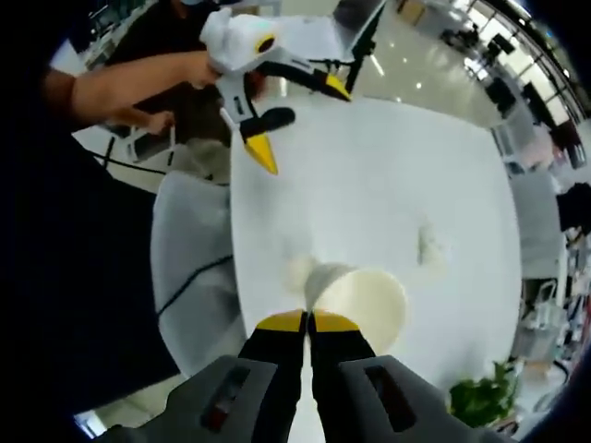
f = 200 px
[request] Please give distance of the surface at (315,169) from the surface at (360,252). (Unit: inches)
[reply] 8.8 in.
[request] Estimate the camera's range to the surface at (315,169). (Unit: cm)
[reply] 45.7 cm.
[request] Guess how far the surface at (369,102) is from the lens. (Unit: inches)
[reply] 20.2 in.
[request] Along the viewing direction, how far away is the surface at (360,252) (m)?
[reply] 0.433 m.
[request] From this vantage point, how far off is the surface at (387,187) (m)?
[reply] 0.466 m.
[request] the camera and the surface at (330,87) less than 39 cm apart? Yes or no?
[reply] Yes.
